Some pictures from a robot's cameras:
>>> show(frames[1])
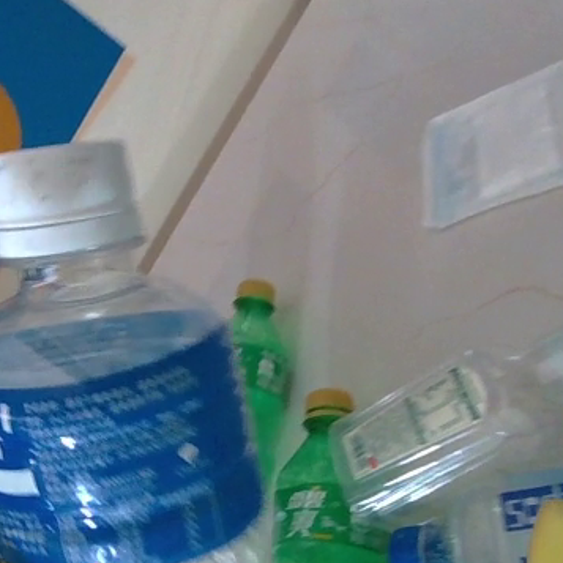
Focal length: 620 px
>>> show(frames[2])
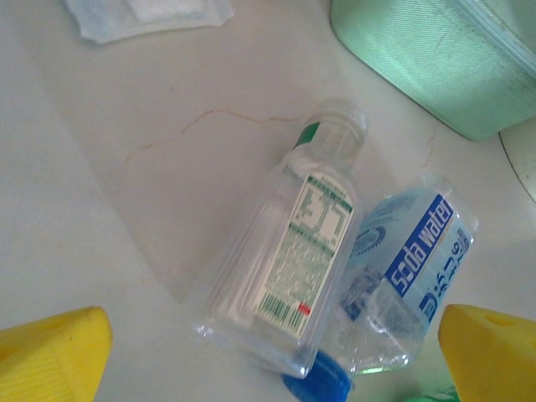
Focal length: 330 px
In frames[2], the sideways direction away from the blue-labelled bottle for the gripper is left.
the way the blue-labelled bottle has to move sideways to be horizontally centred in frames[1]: right.
